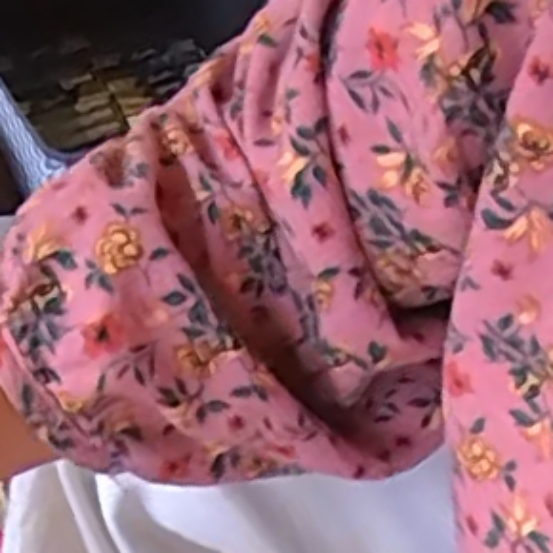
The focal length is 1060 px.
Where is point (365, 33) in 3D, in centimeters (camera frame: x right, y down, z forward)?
(2.4, -6.7, 28.8)

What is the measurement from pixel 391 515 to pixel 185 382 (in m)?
0.127

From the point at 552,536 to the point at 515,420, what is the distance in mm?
31

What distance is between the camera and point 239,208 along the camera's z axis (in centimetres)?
32.1

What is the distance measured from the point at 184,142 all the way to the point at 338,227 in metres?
0.063

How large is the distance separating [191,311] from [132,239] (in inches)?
1.06

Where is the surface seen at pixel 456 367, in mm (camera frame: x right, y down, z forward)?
(51, 25, 305)

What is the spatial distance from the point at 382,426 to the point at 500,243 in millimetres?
121

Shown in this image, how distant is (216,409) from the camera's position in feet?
1.045

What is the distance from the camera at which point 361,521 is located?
40.6 centimetres

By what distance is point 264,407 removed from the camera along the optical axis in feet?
1.053

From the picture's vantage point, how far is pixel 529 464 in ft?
0.967

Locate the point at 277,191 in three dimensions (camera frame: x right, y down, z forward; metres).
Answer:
(0.000, -0.025, 0.307)

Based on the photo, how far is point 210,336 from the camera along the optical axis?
12.09 inches

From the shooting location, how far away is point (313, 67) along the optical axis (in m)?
0.297

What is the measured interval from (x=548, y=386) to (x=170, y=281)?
10.6 centimetres

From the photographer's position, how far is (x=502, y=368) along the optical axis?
0.294m

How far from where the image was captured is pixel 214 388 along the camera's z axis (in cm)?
31.5
